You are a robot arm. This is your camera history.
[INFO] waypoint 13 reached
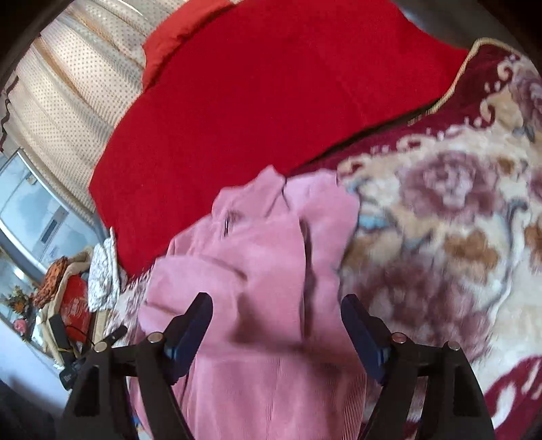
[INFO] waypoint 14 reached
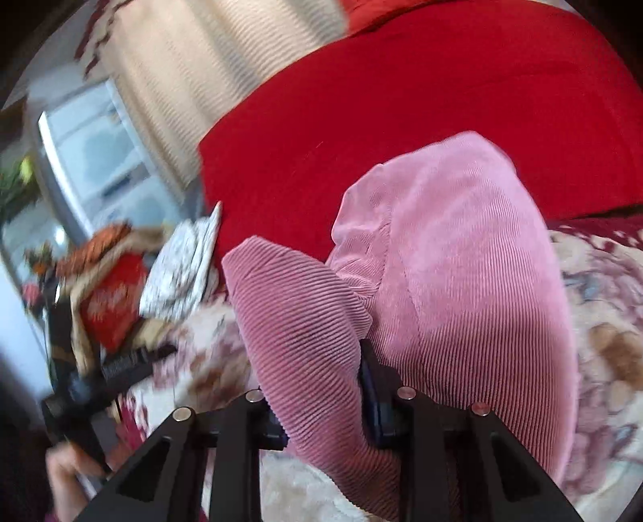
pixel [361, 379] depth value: 3.5 inches
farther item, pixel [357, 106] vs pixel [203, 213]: pixel [203, 213]
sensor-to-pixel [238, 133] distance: 22.7 inches
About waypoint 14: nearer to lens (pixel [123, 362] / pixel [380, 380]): pixel [380, 380]
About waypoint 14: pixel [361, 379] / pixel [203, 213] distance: 39.1 inches
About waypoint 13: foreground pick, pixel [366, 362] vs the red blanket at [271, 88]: pixel [366, 362]
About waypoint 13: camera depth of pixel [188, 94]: 16.4 inches
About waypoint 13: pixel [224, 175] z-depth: 17.6 inches
